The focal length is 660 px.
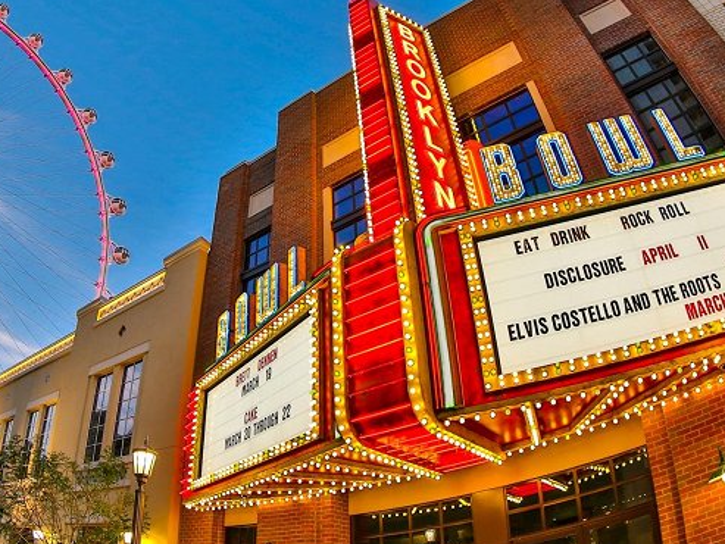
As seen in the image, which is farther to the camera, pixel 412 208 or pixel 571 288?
pixel 412 208

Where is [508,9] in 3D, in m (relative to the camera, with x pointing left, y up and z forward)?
(-3.83, 6.98, 18.33)

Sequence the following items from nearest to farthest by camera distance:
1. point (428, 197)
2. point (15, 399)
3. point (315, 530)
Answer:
point (428, 197)
point (315, 530)
point (15, 399)

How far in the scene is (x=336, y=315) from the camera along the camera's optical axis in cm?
1078

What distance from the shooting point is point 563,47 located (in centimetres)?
1662

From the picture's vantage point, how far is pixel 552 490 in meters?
13.1

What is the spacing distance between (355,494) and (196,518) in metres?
4.88

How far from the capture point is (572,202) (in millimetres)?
10014

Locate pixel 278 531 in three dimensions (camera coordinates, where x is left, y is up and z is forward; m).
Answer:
(2.07, -6.39, 15.98)

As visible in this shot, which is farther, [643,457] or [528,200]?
[643,457]

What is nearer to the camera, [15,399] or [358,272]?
[358,272]

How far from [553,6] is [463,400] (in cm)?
1259

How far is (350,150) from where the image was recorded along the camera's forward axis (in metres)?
20.0

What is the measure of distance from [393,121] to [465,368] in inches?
256

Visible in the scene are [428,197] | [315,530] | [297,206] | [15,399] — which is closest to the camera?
[428,197]

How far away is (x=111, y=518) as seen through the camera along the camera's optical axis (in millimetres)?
16830

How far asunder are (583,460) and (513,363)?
4.87 m

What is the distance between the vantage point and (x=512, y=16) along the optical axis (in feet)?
59.4

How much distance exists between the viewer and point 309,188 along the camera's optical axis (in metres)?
20.2

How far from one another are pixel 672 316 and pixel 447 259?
3.01 meters

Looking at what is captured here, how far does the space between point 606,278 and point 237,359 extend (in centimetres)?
792

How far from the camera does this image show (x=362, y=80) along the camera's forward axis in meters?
15.3

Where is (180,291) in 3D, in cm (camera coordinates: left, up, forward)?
(608, -66, 2162)
